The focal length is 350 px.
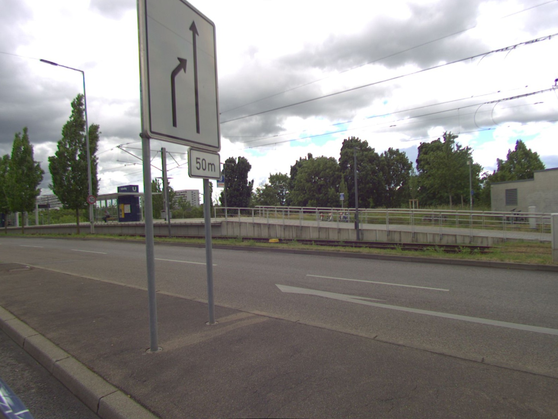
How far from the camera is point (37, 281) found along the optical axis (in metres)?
7.22

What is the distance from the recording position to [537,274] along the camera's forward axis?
7.75m

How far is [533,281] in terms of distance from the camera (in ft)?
23.0

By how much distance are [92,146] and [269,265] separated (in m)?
22.4

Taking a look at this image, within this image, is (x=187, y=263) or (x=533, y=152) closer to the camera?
(x=187, y=263)

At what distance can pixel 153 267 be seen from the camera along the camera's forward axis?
9.99 m

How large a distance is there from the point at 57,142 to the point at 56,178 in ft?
11.3

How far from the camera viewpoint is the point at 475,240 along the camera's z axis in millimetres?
15074

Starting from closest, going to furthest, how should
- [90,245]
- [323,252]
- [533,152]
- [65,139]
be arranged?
[323,252], [90,245], [65,139], [533,152]

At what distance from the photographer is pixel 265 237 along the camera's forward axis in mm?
21735

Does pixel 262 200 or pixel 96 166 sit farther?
pixel 262 200

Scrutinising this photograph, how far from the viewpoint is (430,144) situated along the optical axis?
147ft

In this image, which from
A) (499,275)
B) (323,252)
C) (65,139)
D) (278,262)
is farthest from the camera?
(65,139)

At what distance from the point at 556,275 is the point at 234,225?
18.0m

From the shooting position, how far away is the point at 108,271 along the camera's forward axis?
938cm

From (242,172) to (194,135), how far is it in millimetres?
54726

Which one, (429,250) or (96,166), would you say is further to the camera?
(96,166)

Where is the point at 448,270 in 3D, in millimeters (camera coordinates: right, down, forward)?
(4063, 1418, 8460)

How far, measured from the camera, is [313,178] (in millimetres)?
47372

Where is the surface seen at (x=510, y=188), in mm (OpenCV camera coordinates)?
(18956, -1640, 29015)

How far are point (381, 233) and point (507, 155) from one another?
34.7m

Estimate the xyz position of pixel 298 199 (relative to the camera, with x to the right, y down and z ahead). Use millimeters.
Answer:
(2425, -1278, 43874)

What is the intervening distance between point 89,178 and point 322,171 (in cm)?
2793
